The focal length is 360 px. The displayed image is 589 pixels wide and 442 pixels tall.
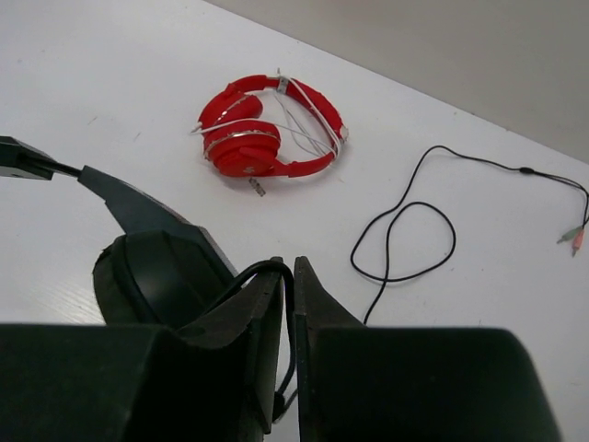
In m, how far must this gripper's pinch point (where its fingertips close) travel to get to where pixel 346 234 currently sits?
0.315

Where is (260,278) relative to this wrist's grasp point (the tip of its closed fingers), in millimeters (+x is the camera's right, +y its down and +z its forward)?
(-8, 0, -31)

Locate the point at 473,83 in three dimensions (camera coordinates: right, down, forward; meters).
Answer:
(0.269, -0.212, 0.563)

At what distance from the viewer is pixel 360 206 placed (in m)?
0.482

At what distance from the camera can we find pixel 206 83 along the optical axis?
54.3 cm

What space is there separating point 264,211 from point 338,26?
0.341 m

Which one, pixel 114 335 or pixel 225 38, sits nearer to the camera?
pixel 114 335

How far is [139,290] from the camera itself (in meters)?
0.132

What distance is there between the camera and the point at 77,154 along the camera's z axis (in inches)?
17.67

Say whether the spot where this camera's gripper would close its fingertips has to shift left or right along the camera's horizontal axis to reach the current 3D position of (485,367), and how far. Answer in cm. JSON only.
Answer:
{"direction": "right", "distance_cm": 2.2}

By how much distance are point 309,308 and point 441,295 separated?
39.7 cm

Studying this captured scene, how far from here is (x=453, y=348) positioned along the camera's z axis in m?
0.032

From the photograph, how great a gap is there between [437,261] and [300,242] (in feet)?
0.585

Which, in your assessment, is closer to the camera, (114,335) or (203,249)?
(114,335)

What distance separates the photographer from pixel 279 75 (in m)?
0.571

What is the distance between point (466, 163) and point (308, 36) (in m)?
0.335

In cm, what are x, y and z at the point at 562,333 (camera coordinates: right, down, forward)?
(32.2, 14.3, 44.2)

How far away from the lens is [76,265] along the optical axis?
0.384 meters

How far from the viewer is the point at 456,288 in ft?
1.468

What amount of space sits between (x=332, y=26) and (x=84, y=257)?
1.618 ft

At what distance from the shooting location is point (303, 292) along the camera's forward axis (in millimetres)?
100

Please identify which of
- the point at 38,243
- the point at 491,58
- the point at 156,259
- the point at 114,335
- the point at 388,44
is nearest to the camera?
the point at 114,335

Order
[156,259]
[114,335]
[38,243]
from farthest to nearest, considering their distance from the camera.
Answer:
[38,243], [156,259], [114,335]

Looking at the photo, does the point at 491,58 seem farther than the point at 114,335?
Yes

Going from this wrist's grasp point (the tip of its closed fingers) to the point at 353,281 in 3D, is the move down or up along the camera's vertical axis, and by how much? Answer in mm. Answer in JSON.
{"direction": "down", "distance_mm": 55}

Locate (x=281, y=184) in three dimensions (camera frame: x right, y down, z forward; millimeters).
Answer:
(-28, -44, 478)

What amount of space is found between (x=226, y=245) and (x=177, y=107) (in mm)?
227
